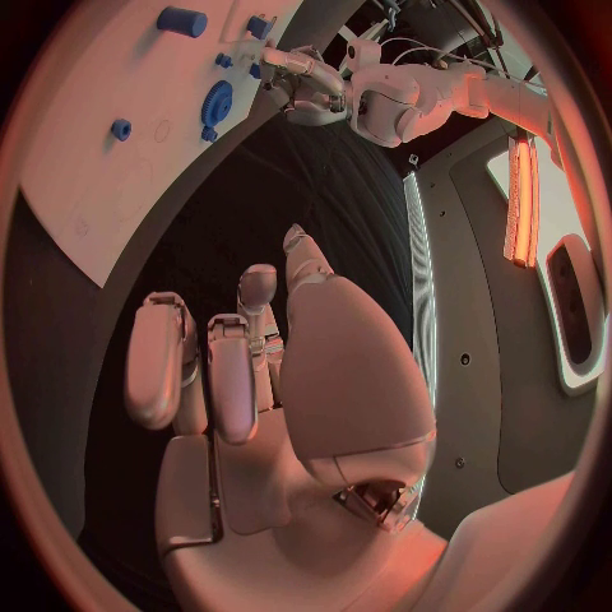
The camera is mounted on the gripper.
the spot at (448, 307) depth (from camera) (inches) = 48.6
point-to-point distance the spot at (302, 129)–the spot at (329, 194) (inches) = 15.7
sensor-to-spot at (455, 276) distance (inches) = 49.5
